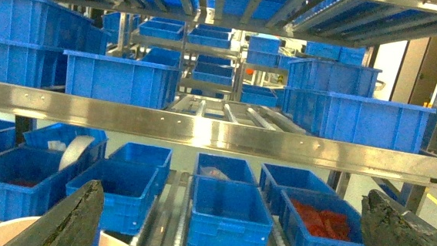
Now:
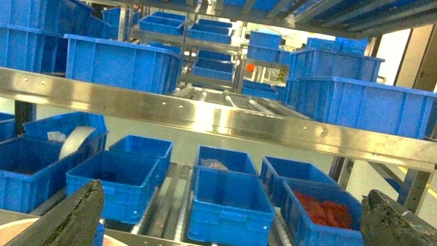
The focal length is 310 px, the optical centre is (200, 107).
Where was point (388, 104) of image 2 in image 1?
[384, 119]
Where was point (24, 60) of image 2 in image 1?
[24, 75]
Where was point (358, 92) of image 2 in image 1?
[354, 107]
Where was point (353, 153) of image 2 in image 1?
[350, 168]
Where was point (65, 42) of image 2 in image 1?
[64, 57]
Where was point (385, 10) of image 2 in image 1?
[382, 22]
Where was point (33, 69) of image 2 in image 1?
[33, 84]
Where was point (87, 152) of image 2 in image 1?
[87, 161]
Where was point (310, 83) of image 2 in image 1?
[307, 95]
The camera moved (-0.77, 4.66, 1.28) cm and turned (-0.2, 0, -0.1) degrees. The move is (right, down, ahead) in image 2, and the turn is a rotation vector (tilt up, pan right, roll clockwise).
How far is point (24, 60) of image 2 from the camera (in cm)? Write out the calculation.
In image 1: (24, 75)
Lens distortion: small
Without the rotation = (24, 75) rotated by (0.2, 0, 0.1) degrees = (24, 74)
Disparity in y = 74 - 60 = 14 px
Pixels from centre = 74 - 107 = -33 px
Depth = (focal length × move down - pixels from centre × move ahead) / disparity = (310 × 4.66 - (-33) × 1.28) / 14 = (1444.6 - (-42.24)) / 14 = 1486.84 / 14 = 106.2 cm
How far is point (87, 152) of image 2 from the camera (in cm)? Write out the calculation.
In image 1: (87, 161)
Lens distortion: small
Without the rotation = (87, 161) rotated by (0.2, 0, 0.1) degrees = (87, 160)
Disparity in y = 160 - 152 = 8 px, too small to triangulate
Estimated depth ≈ 170.3 cm
